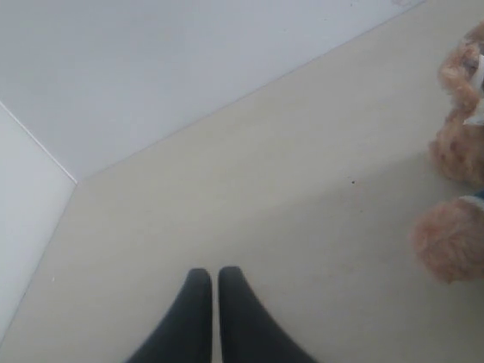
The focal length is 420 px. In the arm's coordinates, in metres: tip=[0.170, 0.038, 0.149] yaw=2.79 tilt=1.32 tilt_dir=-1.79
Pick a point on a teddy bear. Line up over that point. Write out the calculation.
Teddy bear: pixel (459, 155)
Going straight down, the gripper lands: below the image
Error right in the image ≈ 0.120 m
Error up in the image ≈ 0.171 m
Image right, in the arm's axes = (cos(yaw), sin(yaw)) = (cos(2.79), sin(2.79)) = (-0.939, 0.344)
Image up, in the arm's axes = (-sin(yaw), cos(yaw)) = (-0.344, -0.939)
Move = error right × image right + error up × image up = 0.120 × (-0.939, 0.344) + 0.171 × (-0.344, -0.939) = (-0.172, -0.119) m
New position = tip + move = (0.170, 0.038) + (-0.172, -0.119) = (-0.002, -0.081) m
Length of the move = √((-0.172)² + (-0.119)²) = 0.209 m
Lined up before moving (within 0.02 m)? 0.209 ≥ 0.02, so no
